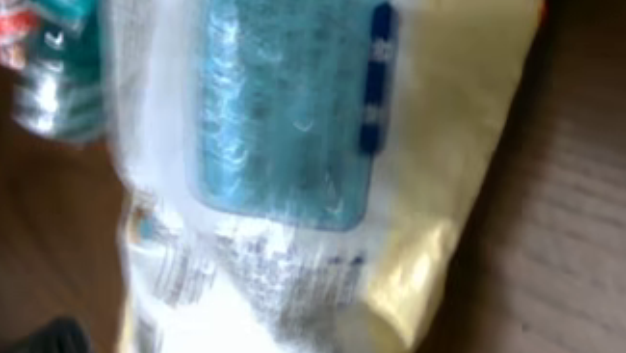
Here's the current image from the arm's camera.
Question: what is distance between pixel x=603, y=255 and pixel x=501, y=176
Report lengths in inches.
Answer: 1.1in

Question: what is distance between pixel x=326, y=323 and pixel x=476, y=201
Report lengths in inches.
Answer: 1.8in

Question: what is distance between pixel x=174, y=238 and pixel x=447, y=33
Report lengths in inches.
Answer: 3.0in

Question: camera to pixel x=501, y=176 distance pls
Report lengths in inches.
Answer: 5.6in

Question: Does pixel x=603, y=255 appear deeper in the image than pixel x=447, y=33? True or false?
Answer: true

